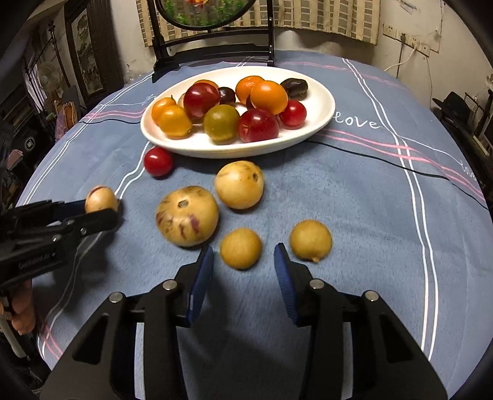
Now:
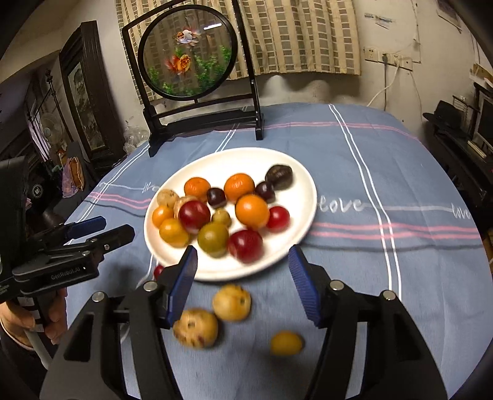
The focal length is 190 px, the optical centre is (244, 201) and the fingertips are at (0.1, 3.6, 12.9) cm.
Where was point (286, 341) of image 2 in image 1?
[310, 232]
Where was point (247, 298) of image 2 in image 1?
[260, 176]
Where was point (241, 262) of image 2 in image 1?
[254, 140]
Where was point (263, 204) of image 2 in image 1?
[282, 90]
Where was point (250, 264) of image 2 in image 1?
[265, 142]
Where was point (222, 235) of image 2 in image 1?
[233, 116]
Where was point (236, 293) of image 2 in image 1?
[248, 164]
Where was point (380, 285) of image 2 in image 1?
[403, 195]
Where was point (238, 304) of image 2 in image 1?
[250, 178]
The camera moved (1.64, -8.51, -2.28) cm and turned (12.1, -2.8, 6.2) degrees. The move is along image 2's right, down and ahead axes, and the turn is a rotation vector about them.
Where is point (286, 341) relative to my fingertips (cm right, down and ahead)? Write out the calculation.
Match in image 1: (310, 232)
Lens distortion: too large to triangulate
Depth ≈ 12.8 cm
Right of the camera ≈ 3.7 cm
Down from the camera ≈ 12.2 cm
Offset = (right, down, depth) - fingertips = (3.7, 12.2, 12.8) - (0.1, 3.6, 12.9) = (3.6, 8.6, -0.1) cm
Between the fingers? no
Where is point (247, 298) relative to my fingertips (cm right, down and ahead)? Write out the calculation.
Match in image 1: (260, 176)
Lens distortion: too large to triangulate
Depth ≈ 16.8 cm
Right of the camera ≈ 0.3 cm
Down from the camera ≈ 9.5 cm
Offset = (right, down, depth) - fingertips = (0.3, 9.5, 16.8) - (0.1, 3.6, 12.9) = (0.2, 5.9, 3.9) cm
Between the fingers? no
